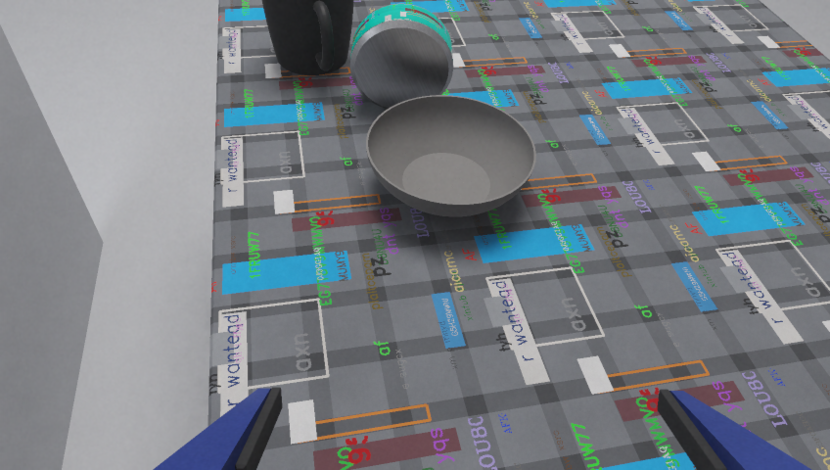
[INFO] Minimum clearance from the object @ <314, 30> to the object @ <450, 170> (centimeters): 8.2 centimeters
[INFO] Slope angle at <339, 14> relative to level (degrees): 86 degrees
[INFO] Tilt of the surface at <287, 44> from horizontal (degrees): 83 degrees
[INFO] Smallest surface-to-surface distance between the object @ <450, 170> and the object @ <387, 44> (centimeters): 2.6 centimeters
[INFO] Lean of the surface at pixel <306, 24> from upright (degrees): 4 degrees
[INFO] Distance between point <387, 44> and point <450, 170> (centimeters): 11.2 centimeters
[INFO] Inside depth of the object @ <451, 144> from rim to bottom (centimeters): 3.6 centimeters
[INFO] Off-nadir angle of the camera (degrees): 43 degrees
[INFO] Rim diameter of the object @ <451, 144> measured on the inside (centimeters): 12.1 centimeters
